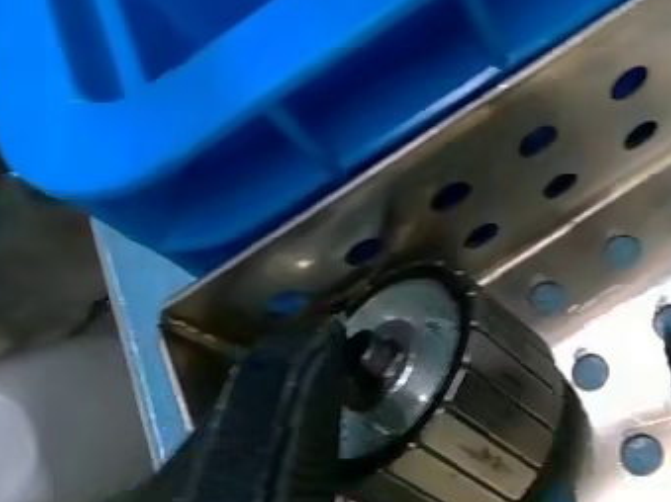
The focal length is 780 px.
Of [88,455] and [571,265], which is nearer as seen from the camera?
[571,265]

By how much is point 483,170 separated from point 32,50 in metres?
0.066

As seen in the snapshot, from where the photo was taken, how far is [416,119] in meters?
0.107

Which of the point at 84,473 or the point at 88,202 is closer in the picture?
the point at 88,202

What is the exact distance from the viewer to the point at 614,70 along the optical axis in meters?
0.107

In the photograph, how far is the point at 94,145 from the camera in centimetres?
10.1

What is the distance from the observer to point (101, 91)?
114mm

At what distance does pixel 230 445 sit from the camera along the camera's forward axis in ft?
0.248

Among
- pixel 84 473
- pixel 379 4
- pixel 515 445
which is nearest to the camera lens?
pixel 379 4

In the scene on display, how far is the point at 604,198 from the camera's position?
135 millimetres

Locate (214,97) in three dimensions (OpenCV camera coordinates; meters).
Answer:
(-0.014, -0.018, 0.093)

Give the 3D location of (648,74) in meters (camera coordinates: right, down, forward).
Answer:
(0.046, -0.026, 0.111)

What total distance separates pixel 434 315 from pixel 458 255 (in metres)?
0.018

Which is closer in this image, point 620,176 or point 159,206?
point 159,206

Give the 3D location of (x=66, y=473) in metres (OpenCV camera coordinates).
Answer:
(-0.108, 0.090, 0.321)

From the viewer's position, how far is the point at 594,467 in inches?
4.67

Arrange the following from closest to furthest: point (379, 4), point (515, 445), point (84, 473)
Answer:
point (379, 4), point (515, 445), point (84, 473)

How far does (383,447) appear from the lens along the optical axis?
106 mm

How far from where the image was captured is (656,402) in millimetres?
119

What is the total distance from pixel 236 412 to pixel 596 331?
6.8 cm

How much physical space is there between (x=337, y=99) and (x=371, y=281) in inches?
1.41
